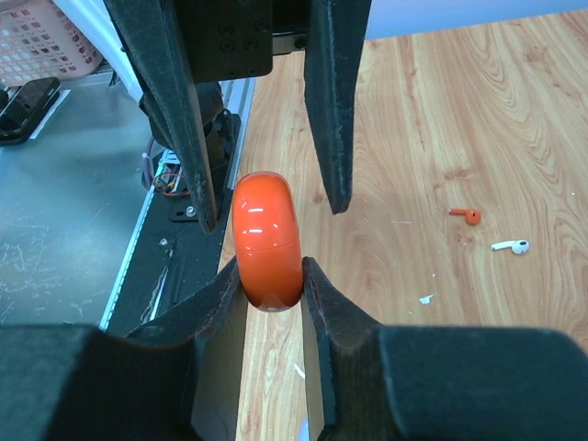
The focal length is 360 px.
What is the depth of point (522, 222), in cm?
37.9
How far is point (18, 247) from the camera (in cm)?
49.5
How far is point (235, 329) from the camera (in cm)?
10.4
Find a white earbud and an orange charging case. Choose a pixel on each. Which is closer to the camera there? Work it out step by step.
White earbud: pixel (519, 247), depth ≈ 35.3 cm
Orange charging case: pixel (266, 236), depth ≈ 10.5 cm
Depths: 10.5 < 35.3
Answer: orange charging case
